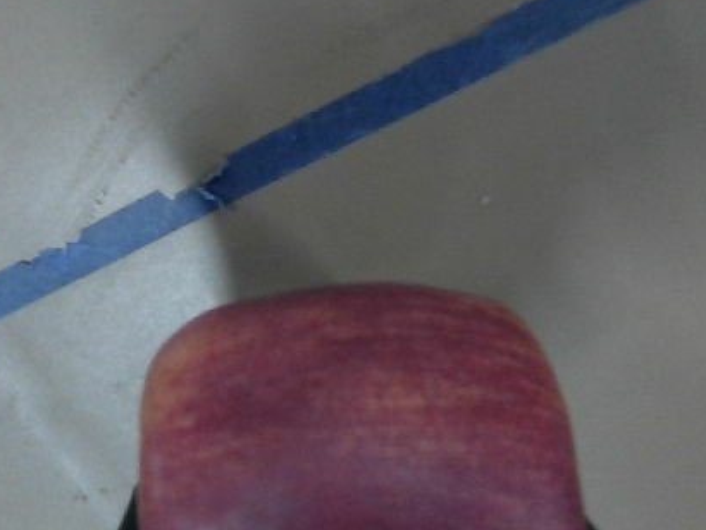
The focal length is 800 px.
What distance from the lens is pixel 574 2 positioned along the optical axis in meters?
0.15

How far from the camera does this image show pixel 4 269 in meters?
0.17

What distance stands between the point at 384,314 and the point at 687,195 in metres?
0.08

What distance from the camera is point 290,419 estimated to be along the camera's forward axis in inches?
4.77

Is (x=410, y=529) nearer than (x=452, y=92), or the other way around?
(x=410, y=529)

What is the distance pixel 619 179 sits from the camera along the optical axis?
0.17 meters

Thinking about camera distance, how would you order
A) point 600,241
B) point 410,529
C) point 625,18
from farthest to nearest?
point 600,241
point 625,18
point 410,529

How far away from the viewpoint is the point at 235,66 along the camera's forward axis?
157mm

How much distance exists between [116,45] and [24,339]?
0.245ft

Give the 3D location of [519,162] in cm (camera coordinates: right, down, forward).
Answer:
(3.5, -2.2, 16.9)

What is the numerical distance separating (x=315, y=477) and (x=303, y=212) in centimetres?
6.8

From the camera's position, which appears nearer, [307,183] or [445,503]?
[445,503]

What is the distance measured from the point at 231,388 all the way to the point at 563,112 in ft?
0.29

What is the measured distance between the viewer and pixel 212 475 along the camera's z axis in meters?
0.12

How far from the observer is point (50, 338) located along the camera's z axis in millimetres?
184

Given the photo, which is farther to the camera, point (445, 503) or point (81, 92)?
point (81, 92)

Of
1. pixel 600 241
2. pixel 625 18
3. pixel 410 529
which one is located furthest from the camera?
pixel 600 241

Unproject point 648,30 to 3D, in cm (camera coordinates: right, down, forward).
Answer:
(5.7, -4.6, 15.8)

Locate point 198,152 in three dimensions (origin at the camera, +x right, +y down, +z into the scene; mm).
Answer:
(-32, -24, 164)

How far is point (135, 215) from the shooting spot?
17.0 cm

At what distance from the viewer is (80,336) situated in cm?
18.4

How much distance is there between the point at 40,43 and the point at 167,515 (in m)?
0.09
